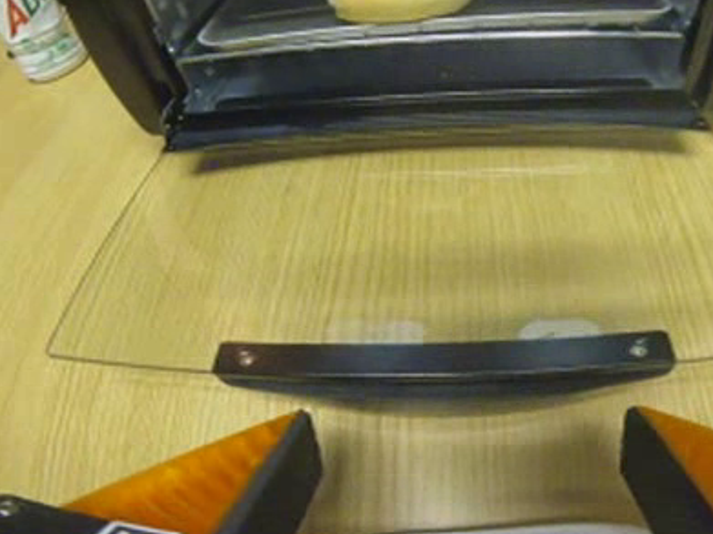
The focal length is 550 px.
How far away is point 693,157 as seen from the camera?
9.65 inches

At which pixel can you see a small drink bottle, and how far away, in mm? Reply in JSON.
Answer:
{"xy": [24, 6], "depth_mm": 353}

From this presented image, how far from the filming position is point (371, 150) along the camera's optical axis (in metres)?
0.291

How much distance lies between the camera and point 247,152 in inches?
12.02

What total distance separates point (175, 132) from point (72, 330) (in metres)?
0.140

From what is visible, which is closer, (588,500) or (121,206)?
(588,500)

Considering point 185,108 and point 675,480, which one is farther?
point 185,108

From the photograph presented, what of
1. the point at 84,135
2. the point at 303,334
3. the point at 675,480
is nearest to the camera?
the point at 675,480

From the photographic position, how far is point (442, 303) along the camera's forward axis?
22.2cm

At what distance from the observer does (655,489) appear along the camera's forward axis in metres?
0.114

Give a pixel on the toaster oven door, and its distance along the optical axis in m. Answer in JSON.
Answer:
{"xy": [444, 261], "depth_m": 0.236}

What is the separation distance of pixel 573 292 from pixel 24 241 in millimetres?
316

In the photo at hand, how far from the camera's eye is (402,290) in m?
0.229

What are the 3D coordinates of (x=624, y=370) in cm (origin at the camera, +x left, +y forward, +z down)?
(-9.8, 17.3, 4.2)

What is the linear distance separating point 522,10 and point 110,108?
312 millimetres

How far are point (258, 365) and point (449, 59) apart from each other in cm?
18.2

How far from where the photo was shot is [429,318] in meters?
0.217

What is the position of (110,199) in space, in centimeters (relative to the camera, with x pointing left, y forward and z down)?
(15.5, 29.6, -3.7)

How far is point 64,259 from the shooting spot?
26.7 centimetres
